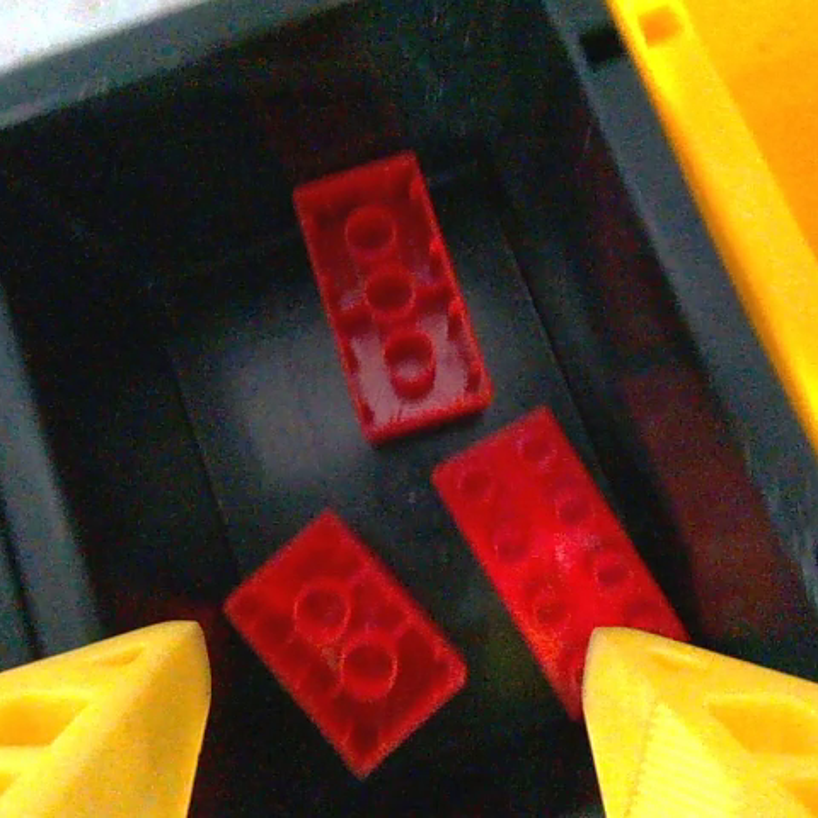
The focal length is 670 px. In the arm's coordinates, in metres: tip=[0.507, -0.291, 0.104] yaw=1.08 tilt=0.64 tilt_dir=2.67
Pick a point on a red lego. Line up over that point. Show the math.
Red lego: pixel (389, 288)
Spot straight below the gripper: (399, 613)
Offset right in the image ≈ -0.002 m
Offset up in the image ≈ 0.076 m
Image right, in the arm's axes = (cos(yaw), sin(yaw)) = (cos(1.08), sin(1.08)) = (0.471, 0.882)
Image up, in the arm's axes = (-sin(yaw), cos(yaw)) = (-0.882, 0.471)
Move = offset right · image right + offset up · image up = -0.002 · (0.471, 0.882) + 0.076 · (-0.882, 0.471) = (-0.068, 0.034) m
New position = tip + move = (0.507, -0.291) + (-0.068, 0.034) = (0.439, -0.257) m
Distance to move = √((-0.068)² + 0.034²) = 0.076 m
Lined up to begin with (within 0.02 m)? 0.076 ≥ 0.02, so no
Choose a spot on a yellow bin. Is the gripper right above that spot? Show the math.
Yellow bin: pixel (789, 103)
Spot straight below the gripper: (399, 613)
Offset right in the image ≈ 0.108 m
Offset up in the image ≈ 0.135 m
Image right, in the arm's axes = (cos(yaw), sin(yaw)) = (cos(1.08), sin(1.08)) = (0.471, 0.882)
Image up, in the arm's axes = (-sin(yaw), cos(yaw)) = (-0.882, 0.471)
Move = offset right · image right + offset up · image up = 0.108 · (0.471, 0.882) + 0.135 · (-0.882, 0.471) = (-0.068, 0.159) m
New position = tip + move = (0.507, -0.291) + (-0.068, 0.159) = (0.439, -0.132) m
Distance to move = √((-0.068)² + 0.159²) = 0.173 m
Lined up (within 0.02 m)? 0.173 ≥ 0.02, so no
